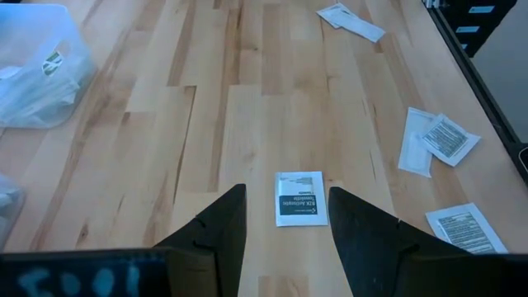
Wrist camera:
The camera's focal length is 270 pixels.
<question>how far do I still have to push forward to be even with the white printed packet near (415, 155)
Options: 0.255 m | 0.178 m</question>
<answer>0.178 m</answer>
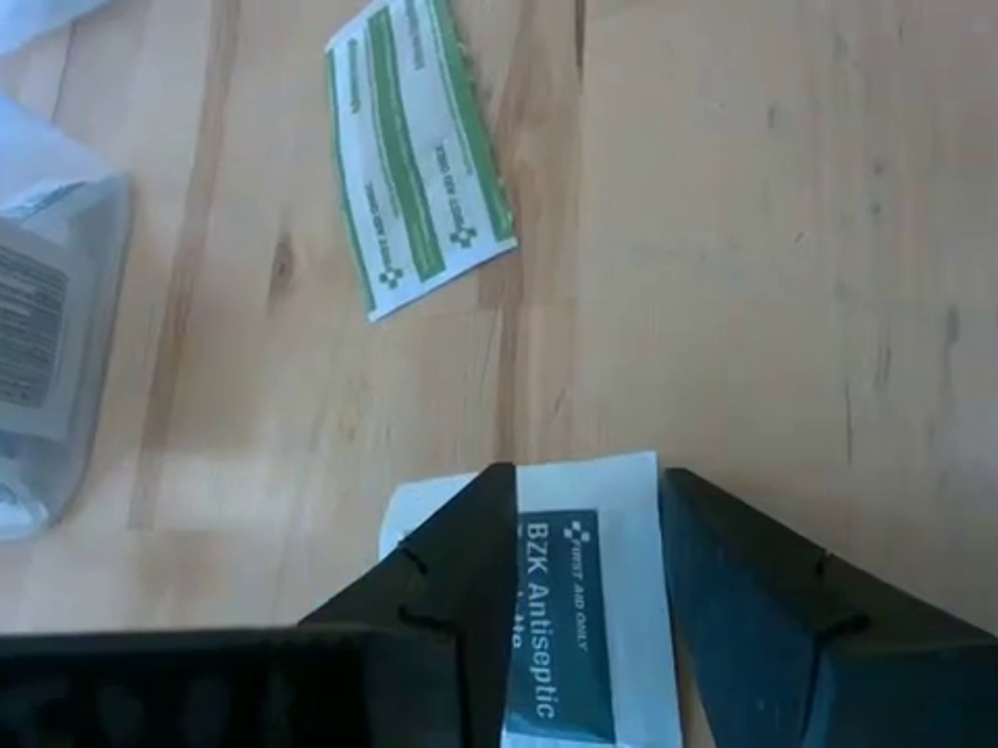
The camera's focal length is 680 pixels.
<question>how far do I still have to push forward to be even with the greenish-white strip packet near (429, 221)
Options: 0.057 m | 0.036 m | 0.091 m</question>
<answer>0.057 m</answer>
